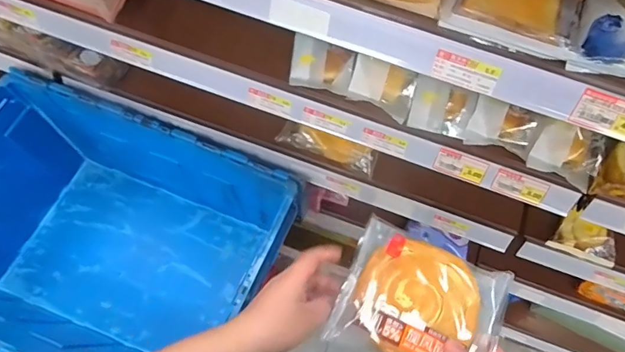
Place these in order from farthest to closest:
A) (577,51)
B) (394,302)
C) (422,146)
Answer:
(422,146) → (394,302) → (577,51)

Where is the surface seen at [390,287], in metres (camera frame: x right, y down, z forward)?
(0.092, 0.127, 0.528)

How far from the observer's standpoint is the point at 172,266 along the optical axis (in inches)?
43.15

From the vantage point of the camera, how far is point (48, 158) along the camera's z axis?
1099 millimetres

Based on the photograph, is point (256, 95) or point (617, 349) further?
point (617, 349)

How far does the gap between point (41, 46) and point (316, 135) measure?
0.51 meters

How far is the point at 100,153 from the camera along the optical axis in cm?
116.4

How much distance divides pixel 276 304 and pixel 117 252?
0.70 m

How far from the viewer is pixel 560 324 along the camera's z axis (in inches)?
50.96

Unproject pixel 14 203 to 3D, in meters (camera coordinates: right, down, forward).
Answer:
(-0.625, 0.054, 1.065)

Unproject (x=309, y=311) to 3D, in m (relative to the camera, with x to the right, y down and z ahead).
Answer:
(0.000, 0.150, 0.524)

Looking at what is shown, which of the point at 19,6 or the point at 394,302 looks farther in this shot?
the point at 19,6

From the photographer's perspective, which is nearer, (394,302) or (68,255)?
(394,302)

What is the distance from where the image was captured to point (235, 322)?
1.619 feet

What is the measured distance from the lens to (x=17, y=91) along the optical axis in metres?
0.96

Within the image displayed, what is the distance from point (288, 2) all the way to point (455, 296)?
374 millimetres

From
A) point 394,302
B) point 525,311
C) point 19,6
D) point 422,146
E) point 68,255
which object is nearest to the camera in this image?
point 394,302

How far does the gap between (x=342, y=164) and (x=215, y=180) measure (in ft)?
0.95

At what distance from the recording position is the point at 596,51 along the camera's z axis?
39.4cm

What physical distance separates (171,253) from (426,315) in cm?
73.4

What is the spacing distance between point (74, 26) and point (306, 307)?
20.91 inches

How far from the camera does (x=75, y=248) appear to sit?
114.8 cm

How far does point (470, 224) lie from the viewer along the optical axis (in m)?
0.82
